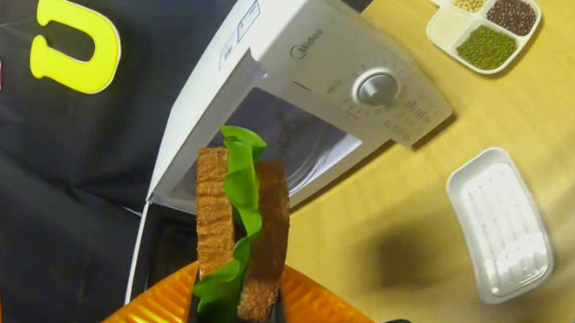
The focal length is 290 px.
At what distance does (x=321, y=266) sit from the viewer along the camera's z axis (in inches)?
15.55

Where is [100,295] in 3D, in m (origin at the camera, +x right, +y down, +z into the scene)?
(-0.758, 0.688, 0.864)

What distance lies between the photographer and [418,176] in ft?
1.048

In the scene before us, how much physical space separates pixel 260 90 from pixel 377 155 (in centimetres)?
20.3

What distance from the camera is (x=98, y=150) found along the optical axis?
733mm

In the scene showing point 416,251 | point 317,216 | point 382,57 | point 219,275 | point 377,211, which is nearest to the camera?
point 219,275

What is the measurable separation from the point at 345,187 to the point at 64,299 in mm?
1321

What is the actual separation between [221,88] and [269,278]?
0.205 m

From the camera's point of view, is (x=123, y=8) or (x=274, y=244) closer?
(x=274, y=244)

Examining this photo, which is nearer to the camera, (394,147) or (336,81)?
(336,81)

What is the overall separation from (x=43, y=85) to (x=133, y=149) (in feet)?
1.206

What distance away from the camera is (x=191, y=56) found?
0.578 metres

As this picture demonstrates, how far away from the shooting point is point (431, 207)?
0.290 metres

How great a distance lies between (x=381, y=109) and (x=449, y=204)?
0.145 m

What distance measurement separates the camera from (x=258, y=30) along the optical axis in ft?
0.684

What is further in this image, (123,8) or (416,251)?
(123,8)

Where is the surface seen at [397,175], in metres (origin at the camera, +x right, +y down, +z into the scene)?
(0.147, 0.022, 0.347)

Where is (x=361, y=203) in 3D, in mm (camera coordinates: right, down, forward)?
(107, 67, 381)

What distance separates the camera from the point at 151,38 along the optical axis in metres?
0.522

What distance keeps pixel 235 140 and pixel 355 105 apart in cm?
17.0

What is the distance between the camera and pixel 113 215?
818mm

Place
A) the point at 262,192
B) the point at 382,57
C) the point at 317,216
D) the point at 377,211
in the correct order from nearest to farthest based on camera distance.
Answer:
1. the point at 262,192
2. the point at 382,57
3. the point at 377,211
4. the point at 317,216

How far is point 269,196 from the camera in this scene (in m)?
0.121
